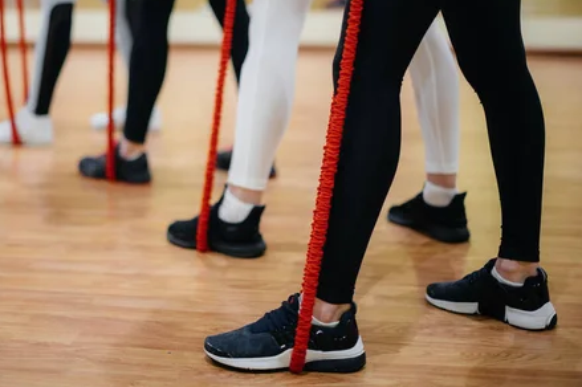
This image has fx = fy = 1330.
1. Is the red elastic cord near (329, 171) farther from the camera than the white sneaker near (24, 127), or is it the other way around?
white sneaker
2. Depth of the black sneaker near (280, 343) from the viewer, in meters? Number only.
2.357
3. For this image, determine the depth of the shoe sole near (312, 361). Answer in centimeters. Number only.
235.7
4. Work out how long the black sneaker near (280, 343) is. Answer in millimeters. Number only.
279
